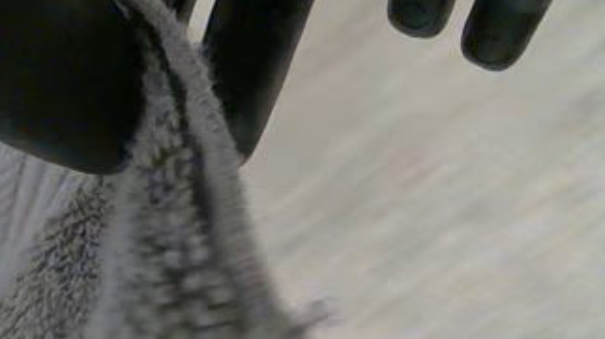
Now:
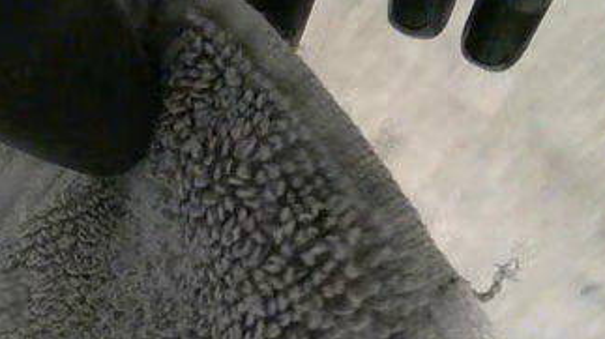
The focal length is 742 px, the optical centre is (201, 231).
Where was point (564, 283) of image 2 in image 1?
out of view
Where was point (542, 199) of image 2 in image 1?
out of view
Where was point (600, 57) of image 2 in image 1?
out of view
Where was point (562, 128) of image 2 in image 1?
out of view
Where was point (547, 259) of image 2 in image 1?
out of view
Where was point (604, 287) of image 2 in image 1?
out of view
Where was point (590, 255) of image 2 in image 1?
out of view
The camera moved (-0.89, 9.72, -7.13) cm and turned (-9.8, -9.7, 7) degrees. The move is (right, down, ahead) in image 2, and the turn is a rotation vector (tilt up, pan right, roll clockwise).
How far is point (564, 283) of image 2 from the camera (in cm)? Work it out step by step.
In image 1: out of view, so can't triangulate
Estimated depth ≈ 58.4 cm
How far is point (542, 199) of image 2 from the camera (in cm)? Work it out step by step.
In image 1: out of view, so can't triangulate
Estimated depth ≈ 58.9 cm
